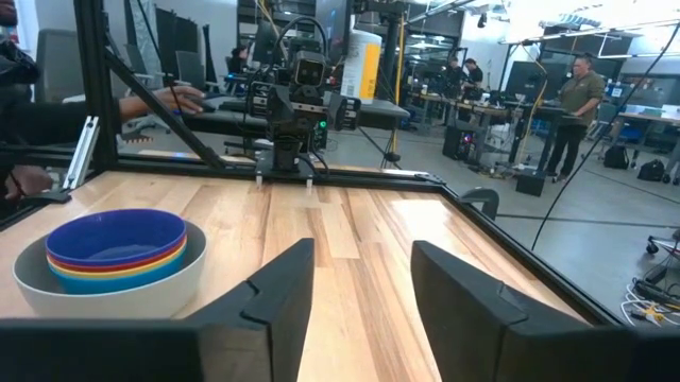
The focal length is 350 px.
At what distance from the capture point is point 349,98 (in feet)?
1.884

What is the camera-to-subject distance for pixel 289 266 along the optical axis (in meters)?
0.083

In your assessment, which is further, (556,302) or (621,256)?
(621,256)

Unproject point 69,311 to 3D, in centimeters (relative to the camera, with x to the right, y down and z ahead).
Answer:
(-21.2, 9.4, 27.1)

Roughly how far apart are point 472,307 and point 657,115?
6260mm

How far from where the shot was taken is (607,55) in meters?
4.684

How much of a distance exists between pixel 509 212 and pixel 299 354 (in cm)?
361.6

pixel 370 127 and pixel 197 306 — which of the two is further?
pixel 370 127

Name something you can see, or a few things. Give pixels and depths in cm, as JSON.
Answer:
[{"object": "pale grey bowl", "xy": [117, 304], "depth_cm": 27.8}]

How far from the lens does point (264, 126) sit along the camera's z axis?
1.117m

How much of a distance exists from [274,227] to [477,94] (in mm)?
4591

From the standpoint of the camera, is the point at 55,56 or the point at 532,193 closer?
the point at 55,56

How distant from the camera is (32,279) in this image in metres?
0.293

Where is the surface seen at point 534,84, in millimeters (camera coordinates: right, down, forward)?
(2404, -1327, 4150)

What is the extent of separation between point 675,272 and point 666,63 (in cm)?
386.8

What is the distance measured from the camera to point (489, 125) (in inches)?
177.39

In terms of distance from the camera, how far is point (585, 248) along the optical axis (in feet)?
8.998

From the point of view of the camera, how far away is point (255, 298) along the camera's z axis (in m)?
0.067
